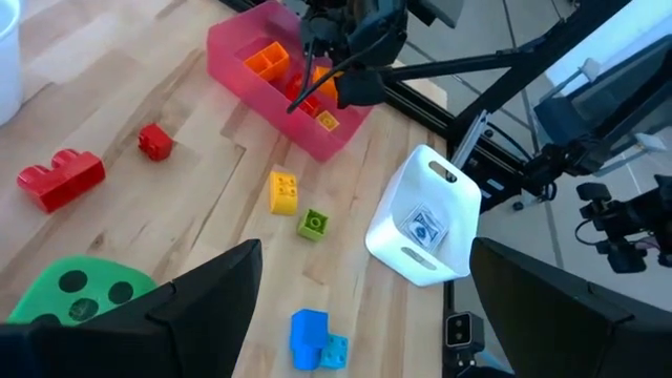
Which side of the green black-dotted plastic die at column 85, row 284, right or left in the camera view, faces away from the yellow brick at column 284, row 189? Left
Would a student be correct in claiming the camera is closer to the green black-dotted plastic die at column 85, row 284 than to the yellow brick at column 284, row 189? Yes
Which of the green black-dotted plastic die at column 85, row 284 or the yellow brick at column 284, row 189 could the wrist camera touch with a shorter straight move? The green black-dotted plastic die
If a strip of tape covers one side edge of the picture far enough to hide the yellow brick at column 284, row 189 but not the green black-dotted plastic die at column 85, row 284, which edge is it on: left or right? Right
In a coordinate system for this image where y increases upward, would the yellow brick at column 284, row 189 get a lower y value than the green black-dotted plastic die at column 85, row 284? No
